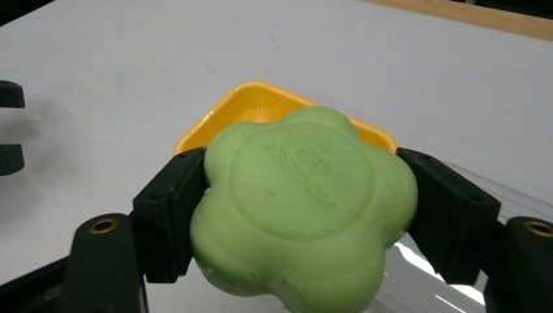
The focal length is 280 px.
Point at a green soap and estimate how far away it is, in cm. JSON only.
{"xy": [305, 209], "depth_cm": 6.7}
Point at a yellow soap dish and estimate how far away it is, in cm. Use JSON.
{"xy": [258, 102], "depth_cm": 22.2}
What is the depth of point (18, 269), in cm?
18.7
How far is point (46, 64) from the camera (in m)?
0.326
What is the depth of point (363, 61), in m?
0.274
